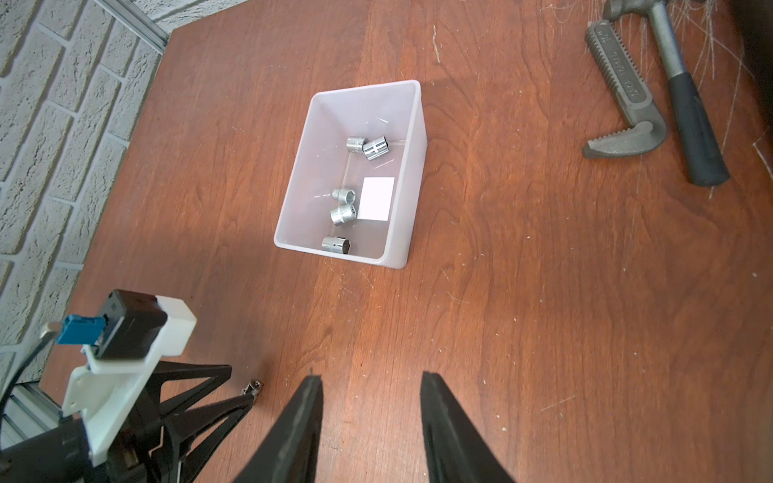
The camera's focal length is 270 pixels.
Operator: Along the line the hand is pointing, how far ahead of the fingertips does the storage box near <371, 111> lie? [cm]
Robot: approximately 22.8 cm
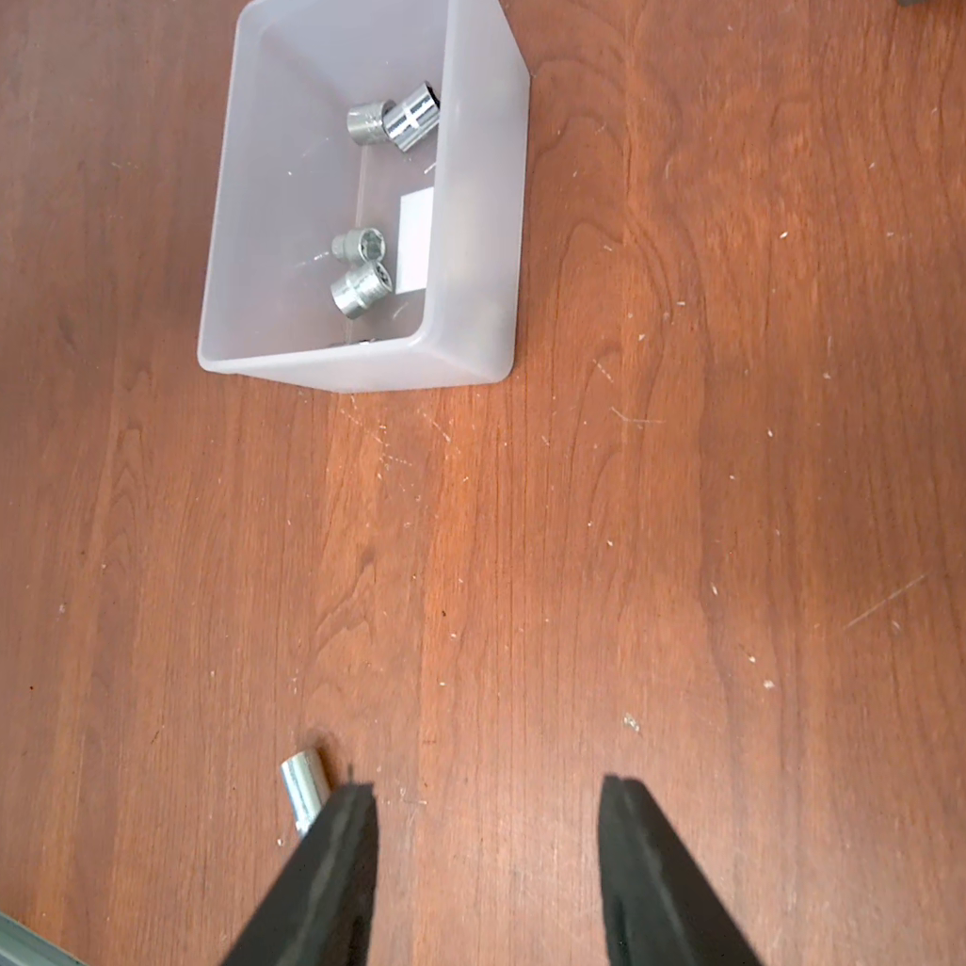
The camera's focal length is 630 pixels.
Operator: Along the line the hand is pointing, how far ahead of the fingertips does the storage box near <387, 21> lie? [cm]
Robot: approximately 24.6 cm
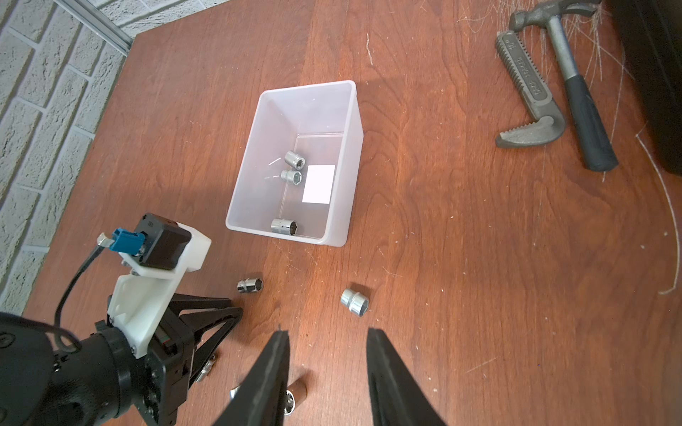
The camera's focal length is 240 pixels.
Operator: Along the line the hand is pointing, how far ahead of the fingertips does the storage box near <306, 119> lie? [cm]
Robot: approximately 23.8 cm
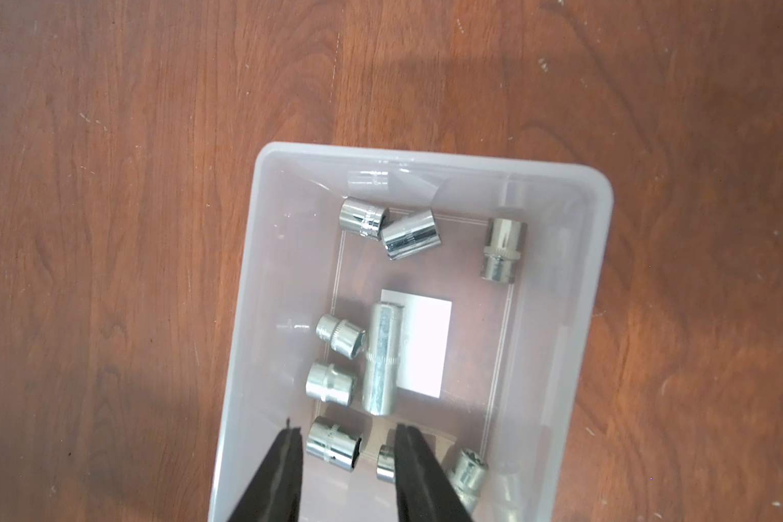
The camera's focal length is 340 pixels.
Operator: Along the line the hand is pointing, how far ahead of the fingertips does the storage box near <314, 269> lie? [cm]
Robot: approximately 8.4 cm
